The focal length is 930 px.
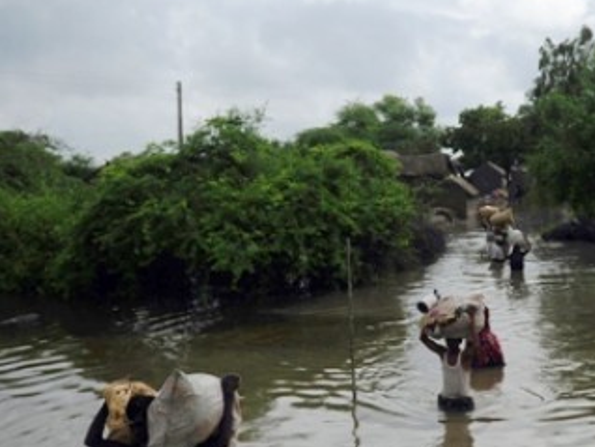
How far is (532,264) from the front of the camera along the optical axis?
24.9 metres

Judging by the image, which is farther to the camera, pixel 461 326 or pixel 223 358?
pixel 223 358

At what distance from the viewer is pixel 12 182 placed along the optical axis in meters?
32.7

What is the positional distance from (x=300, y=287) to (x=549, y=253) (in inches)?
423

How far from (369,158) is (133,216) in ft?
21.5

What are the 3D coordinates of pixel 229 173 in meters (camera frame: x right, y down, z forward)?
(-1.54, -1.15, 21.27)

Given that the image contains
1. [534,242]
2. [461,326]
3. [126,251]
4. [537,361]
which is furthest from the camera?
[534,242]

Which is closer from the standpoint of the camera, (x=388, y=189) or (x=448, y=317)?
(x=448, y=317)

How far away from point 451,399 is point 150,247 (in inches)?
435

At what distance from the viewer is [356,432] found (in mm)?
9400

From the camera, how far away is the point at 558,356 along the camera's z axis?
12336 mm

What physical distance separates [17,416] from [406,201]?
1334 centimetres

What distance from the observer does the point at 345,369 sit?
12445 mm

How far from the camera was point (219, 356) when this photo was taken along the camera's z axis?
46.3 feet

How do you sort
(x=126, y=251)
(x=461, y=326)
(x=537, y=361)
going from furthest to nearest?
(x=126, y=251), (x=537, y=361), (x=461, y=326)

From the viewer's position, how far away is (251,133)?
71.9 ft

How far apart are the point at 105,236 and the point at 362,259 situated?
5775 millimetres

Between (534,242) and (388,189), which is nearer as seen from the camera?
(388,189)

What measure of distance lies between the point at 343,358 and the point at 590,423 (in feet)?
15.8

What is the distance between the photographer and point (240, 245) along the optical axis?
62.5 ft

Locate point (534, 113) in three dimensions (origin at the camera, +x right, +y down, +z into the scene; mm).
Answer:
(17629, -8231, 67855)

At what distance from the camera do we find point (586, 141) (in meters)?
25.6

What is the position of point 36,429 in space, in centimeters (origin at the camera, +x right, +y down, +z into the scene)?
(-285, 226, 1046)
